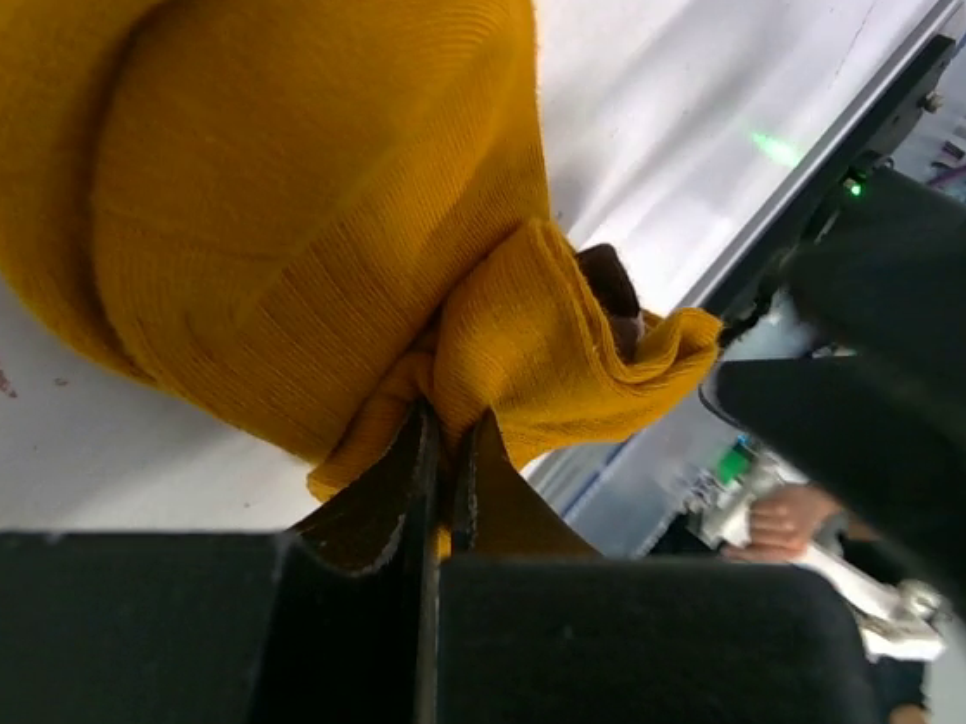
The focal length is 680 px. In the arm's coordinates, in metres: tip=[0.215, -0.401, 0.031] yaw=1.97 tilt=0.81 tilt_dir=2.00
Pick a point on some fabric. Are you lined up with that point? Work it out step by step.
Fabric: at (284, 178)
Going straight down, the gripper lands at: (394, 364)
Offset right in the picture ≈ -0.022 m
Offset up in the picture ≈ 0.071 m
Picture right, in the arm's axes = (cos(yaw), sin(yaw)) = (cos(1.97), sin(1.97)) = (-0.389, 0.921)
Picture up, in the arm's axes = (-sin(yaw), cos(yaw)) = (-0.921, -0.389)
Move = offset right · picture right + offset up · picture up = -0.022 · (-0.389, 0.921) + 0.071 · (-0.921, -0.389) = (-0.057, -0.048) m
Goal = tip + move = (0.215, -0.401) + (-0.057, -0.048) = (0.158, -0.449) m
Length of the move = √((-0.057)² + (-0.048)²) = 0.075 m
Lined up (within 0.02 m)? 0.075 ≥ 0.02, so no
